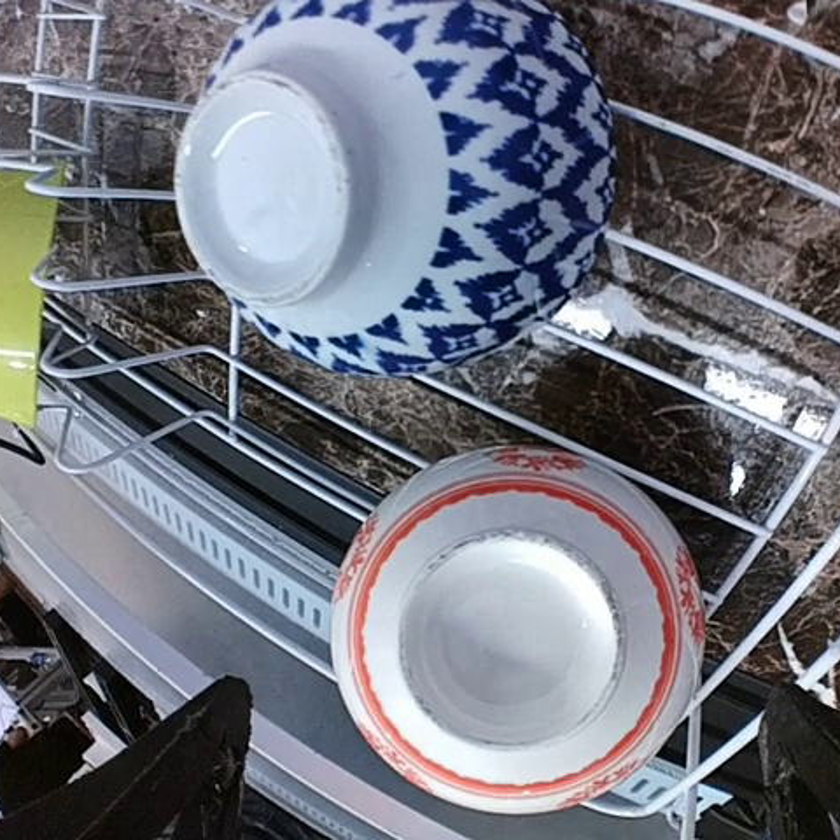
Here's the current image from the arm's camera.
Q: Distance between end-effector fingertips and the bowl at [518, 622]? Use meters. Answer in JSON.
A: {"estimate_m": 0.029}
